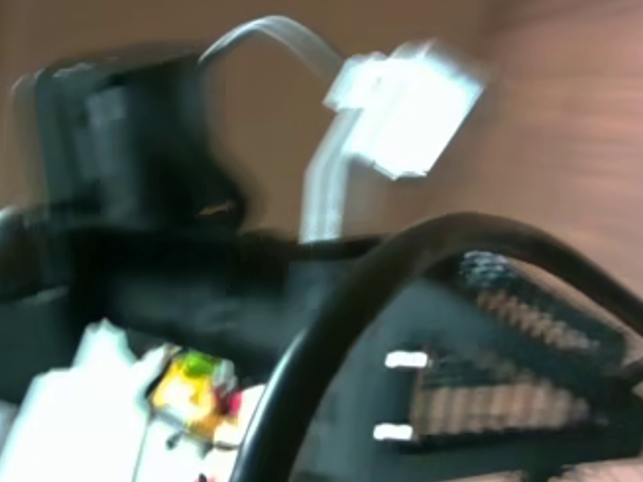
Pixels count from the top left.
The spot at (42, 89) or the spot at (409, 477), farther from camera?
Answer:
The spot at (42, 89)
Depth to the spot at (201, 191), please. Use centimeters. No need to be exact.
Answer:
24 centimeters
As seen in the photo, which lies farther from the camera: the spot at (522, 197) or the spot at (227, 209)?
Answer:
The spot at (522, 197)
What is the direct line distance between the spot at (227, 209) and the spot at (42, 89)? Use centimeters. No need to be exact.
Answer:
8 centimeters
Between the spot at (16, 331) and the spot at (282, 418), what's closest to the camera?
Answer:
The spot at (282, 418)
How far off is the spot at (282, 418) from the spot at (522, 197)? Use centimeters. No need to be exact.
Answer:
64 centimeters
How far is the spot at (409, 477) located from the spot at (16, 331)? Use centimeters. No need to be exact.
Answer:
16 centimeters
